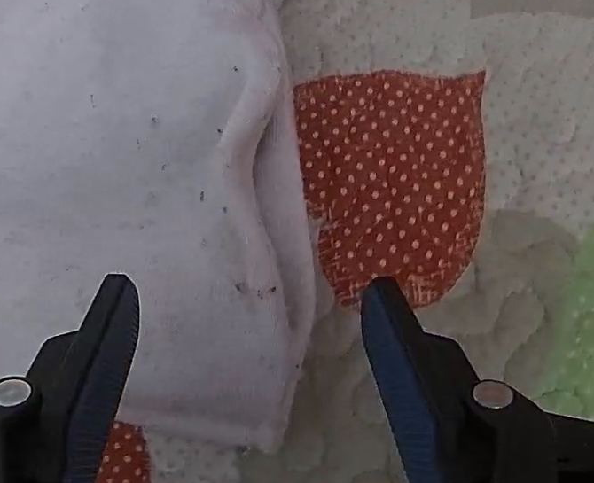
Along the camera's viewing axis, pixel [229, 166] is 13.9 centimeters out.
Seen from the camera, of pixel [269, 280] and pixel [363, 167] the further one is pixel [363, 167].
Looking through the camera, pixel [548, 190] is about 16.8 centimeters away.
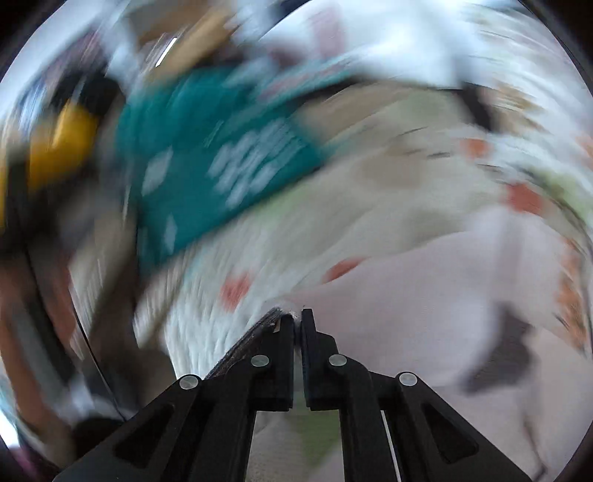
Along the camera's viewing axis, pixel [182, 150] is 33.8 centimeters out.
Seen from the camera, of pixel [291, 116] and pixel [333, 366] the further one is pixel [291, 116].
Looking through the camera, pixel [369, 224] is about 24.7 centimeters away.
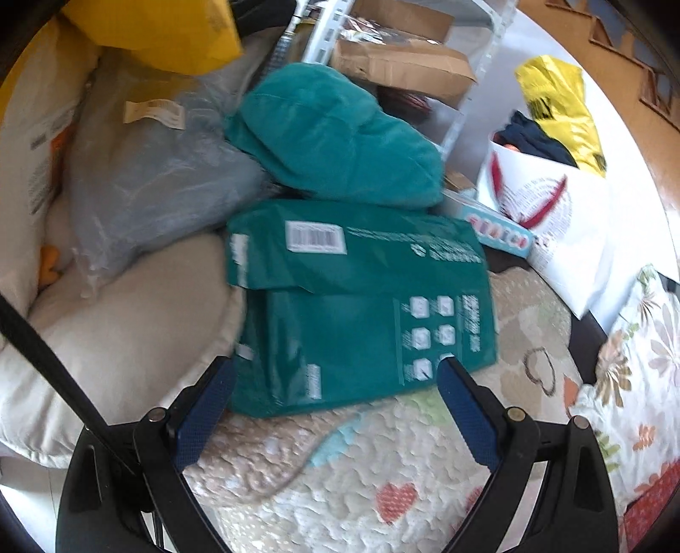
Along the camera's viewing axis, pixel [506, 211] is 47.8 centimeters out.
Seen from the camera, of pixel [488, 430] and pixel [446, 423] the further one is pixel [446, 423].
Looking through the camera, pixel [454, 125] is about 50.0 centimeters away.
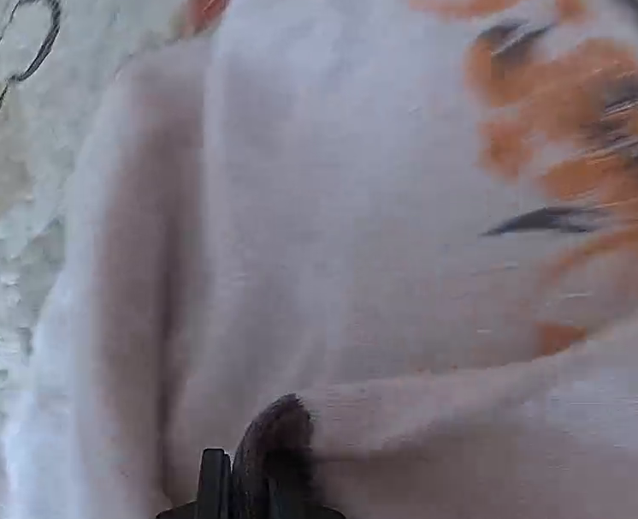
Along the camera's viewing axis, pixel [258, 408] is 15.3 centimeters out.
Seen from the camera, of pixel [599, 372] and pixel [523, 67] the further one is pixel [523, 67].
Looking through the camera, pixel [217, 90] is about 19.5 centimeters away.
